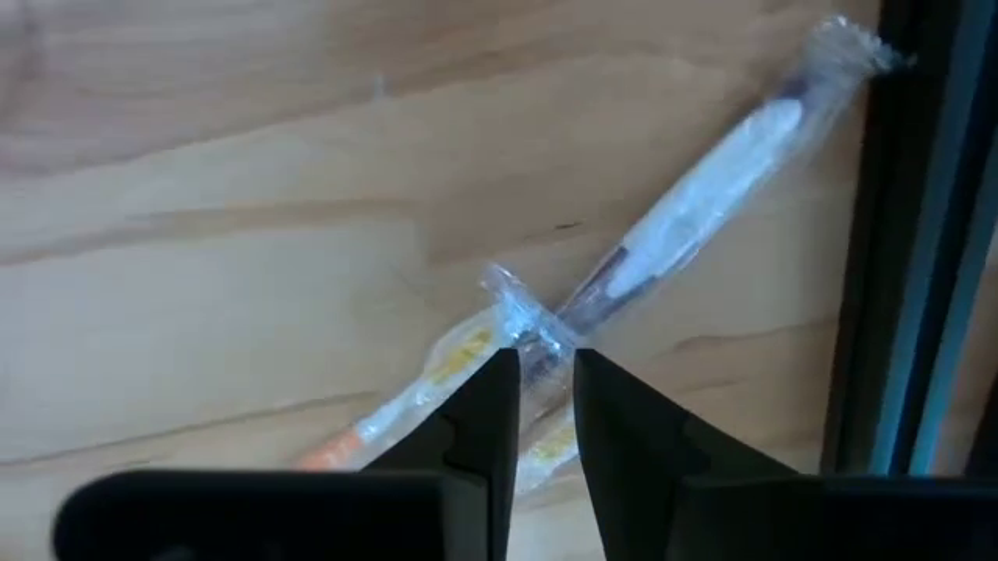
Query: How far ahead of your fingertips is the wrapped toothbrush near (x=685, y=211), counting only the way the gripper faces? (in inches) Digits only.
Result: 1.4
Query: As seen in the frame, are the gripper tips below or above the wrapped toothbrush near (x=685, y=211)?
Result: below
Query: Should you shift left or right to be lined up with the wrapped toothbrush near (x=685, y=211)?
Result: right
